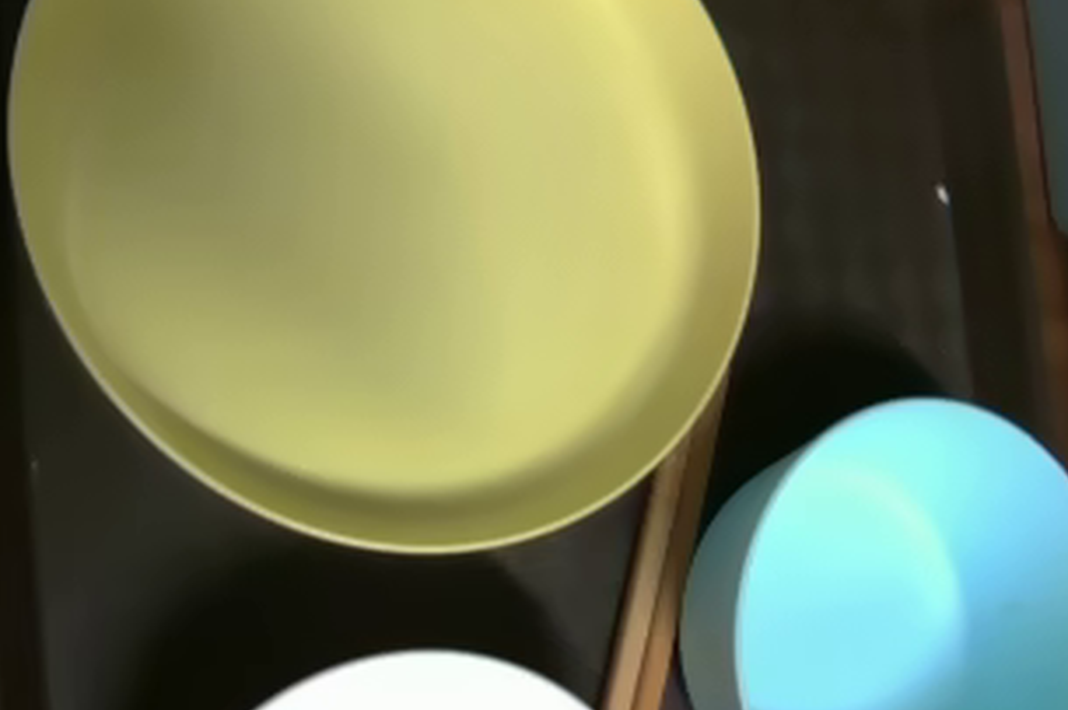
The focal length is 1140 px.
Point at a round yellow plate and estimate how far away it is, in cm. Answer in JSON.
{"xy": [390, 197], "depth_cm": 28.6}
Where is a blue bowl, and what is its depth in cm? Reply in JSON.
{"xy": [905, 624], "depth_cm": 32.4}
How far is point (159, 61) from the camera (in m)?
0.265
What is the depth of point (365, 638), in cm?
27.6
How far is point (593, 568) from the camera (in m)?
0.299
